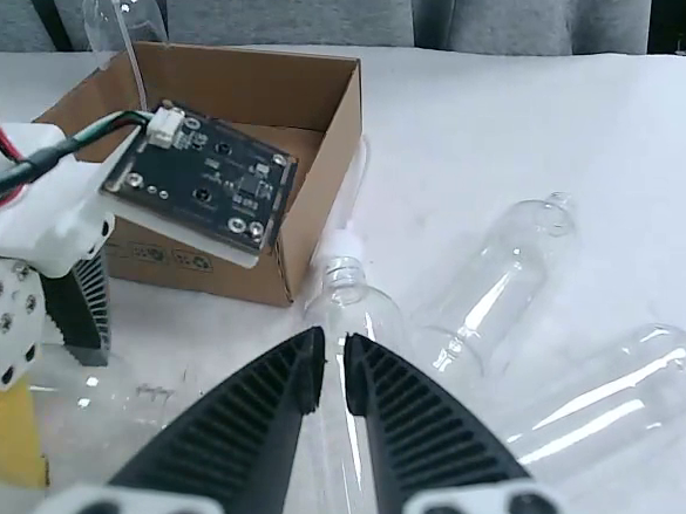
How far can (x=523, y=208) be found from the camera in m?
0.34

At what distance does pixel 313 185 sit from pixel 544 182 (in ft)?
0.56

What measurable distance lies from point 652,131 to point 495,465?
1.303ft

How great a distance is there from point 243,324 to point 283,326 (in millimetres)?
20

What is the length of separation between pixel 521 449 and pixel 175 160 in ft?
0.59

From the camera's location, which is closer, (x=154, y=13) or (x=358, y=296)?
(x=358, y=296)

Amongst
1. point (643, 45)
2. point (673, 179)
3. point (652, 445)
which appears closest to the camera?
point (652, 445)

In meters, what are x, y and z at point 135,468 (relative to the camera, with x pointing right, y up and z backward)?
(-0.033, -0.034, -0.085)

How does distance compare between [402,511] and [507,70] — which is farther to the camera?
[507,70]

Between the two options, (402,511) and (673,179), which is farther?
(673,179)

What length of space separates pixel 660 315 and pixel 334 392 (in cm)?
17.6

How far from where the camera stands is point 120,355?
0.26m

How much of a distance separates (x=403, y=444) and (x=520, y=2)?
1.561ft

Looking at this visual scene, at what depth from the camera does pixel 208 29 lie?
0.52m

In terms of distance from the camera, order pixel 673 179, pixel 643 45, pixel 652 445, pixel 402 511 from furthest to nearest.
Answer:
pixel 643 45
pixel 673 179
pixel 652 445
pixel 402 511

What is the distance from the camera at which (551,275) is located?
0.969 ft

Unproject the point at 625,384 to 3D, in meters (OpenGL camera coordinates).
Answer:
(0.131, -0.059, -0.243)

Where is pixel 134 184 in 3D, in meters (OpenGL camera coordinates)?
(-0.056, 0.020, -0.144)

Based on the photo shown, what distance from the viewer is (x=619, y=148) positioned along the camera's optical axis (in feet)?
1.26

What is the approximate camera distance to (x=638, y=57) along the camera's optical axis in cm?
48.3

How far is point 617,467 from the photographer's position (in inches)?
8.50

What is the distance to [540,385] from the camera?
244 mm

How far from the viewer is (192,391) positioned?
24.3 cm
